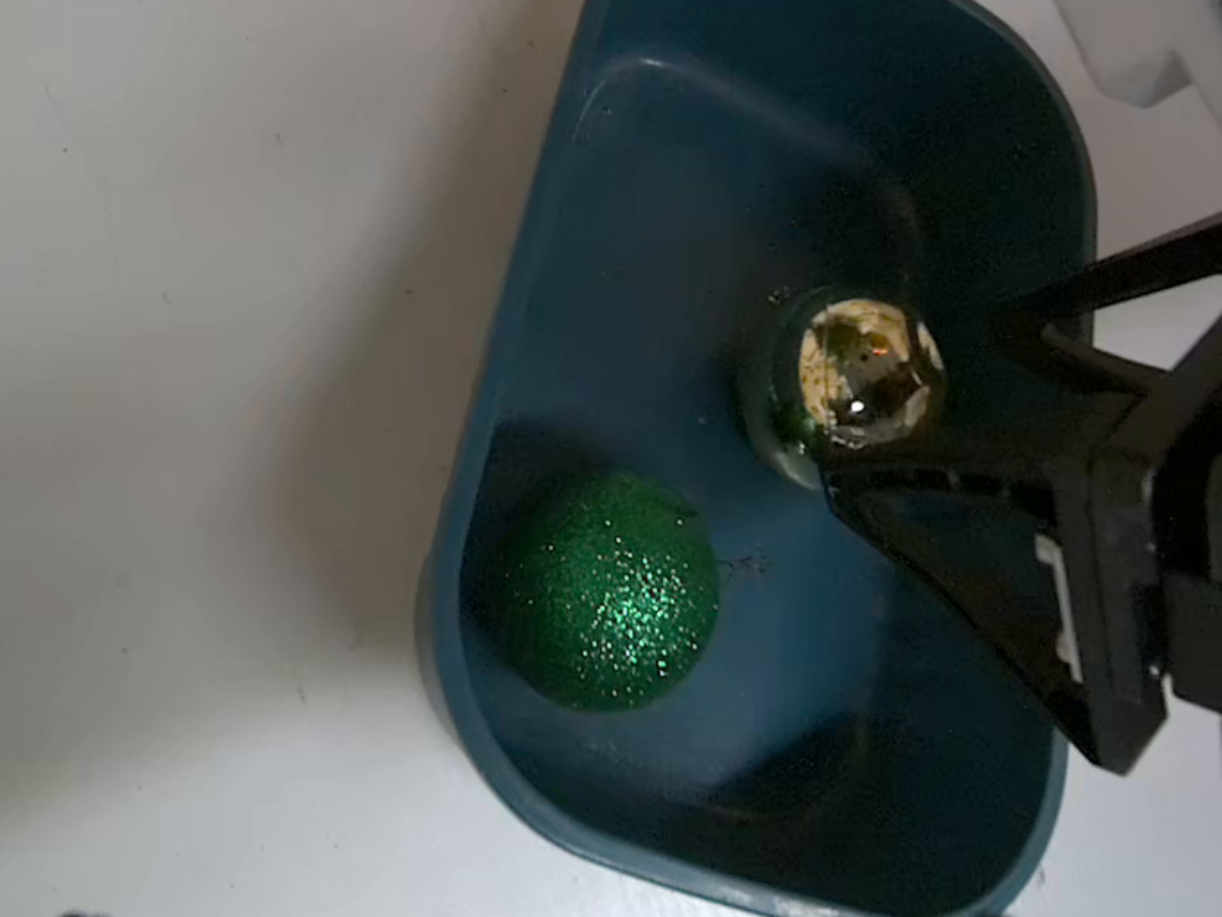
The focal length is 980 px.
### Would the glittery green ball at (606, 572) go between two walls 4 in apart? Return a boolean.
true

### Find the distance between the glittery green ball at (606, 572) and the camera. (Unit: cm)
It's 23 cm away.

